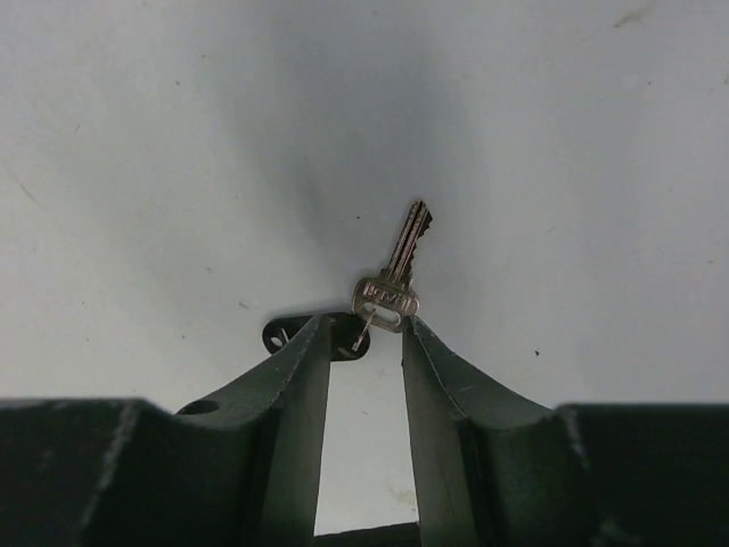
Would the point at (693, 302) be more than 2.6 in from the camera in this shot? yes
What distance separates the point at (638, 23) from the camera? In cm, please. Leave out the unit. 11.9
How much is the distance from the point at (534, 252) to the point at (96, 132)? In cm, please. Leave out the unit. 17.4
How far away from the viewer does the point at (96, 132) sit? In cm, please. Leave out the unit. 17.5
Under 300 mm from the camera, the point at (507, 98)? yes
